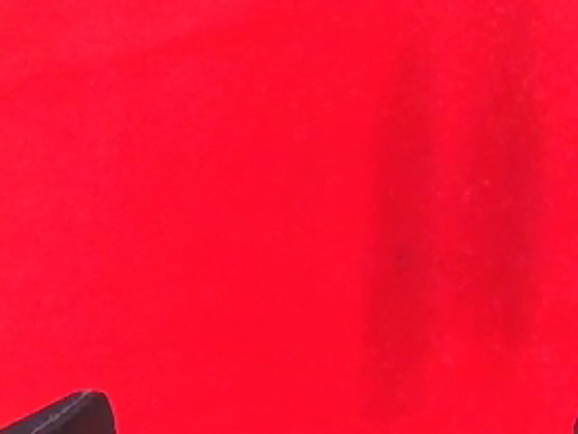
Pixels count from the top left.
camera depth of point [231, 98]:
0.332 metres
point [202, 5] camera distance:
0.336 metres
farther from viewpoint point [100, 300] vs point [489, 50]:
point [100, 300]
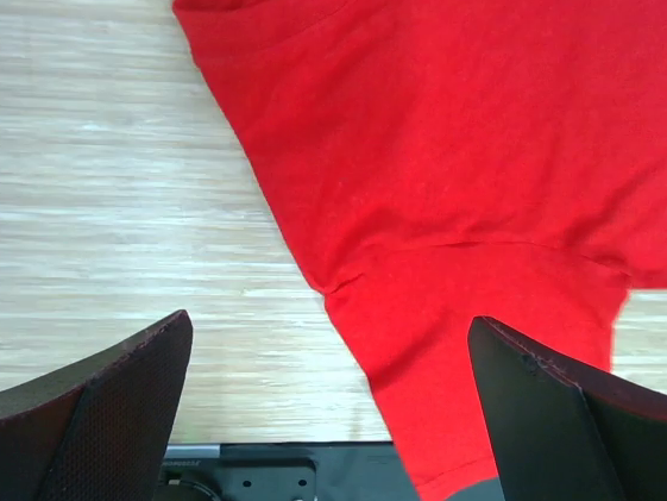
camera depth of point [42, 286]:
0.288 metres
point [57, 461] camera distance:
0.077 metres
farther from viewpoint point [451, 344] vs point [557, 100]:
point [451, 344]
